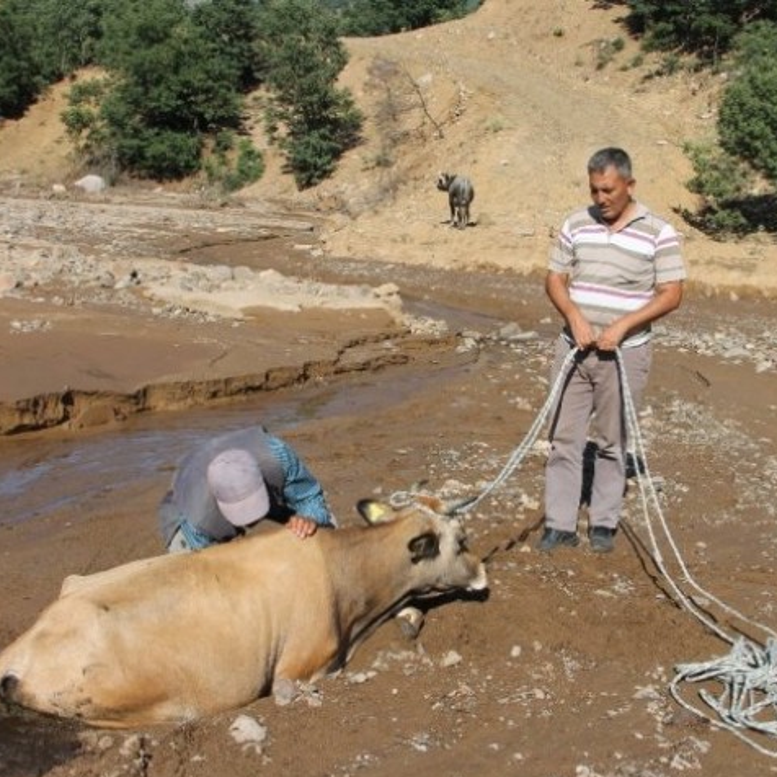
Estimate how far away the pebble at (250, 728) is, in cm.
418.0
